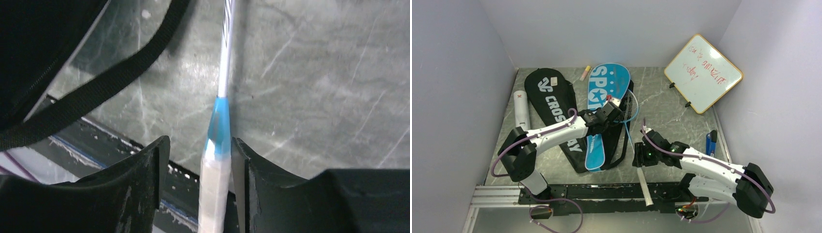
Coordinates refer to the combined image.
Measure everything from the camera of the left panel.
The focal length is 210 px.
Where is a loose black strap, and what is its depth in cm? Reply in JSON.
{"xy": [121, 82], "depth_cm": 15.3}
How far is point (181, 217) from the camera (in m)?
0.254
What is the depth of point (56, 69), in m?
0.149
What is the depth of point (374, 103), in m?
0.131
